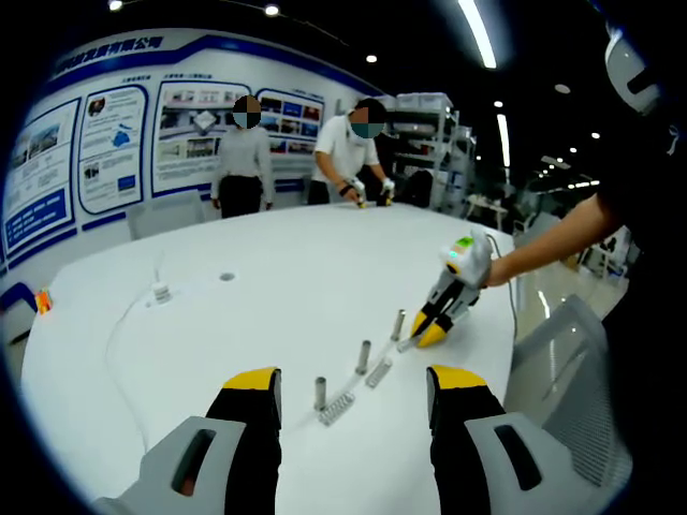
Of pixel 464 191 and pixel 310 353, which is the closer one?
pixel 310 353

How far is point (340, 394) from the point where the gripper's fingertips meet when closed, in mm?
180

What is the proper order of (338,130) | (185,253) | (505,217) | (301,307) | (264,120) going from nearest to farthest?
1. (301,307)
2. (185,253)
3. (338,130)
4. (264,120)
5. (505,217)

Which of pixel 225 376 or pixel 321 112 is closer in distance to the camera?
pixel 225 376

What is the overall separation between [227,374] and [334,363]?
0.513 feet

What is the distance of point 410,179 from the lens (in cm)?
219.5

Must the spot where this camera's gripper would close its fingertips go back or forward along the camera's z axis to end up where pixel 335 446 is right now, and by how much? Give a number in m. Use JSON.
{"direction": "forward", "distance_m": 0.072}

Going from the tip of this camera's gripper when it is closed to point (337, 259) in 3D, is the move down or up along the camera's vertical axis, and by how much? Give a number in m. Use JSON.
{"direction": "up", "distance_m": 0.069}

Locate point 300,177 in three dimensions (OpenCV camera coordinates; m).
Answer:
(-0.594, -1.022, 2.542)

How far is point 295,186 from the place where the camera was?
2.539m

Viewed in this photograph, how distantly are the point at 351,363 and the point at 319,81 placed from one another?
9.800 feet

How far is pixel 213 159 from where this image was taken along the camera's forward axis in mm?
1671

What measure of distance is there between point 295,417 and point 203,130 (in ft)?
7.321

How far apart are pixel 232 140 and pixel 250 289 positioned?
133.2 cm

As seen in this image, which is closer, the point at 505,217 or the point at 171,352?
the point at 171,352

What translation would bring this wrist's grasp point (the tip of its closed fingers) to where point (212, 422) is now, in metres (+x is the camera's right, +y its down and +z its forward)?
(-0.051, -0.004, -0.062)

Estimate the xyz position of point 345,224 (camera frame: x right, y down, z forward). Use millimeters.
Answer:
(-20, -171, 1006)

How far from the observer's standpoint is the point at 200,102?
4.264 ft

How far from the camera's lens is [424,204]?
2.165 m

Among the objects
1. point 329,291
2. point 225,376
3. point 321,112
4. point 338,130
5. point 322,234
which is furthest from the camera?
point 321,112

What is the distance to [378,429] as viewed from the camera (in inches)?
8.33

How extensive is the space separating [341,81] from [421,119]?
47.41 inches

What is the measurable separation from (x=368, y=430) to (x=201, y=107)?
2351 mm

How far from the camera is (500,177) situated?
3.602 metres

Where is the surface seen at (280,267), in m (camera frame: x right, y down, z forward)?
(-0.176, 0.012, 0.561)

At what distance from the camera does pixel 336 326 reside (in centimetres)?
38.3

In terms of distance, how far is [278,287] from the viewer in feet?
1.574
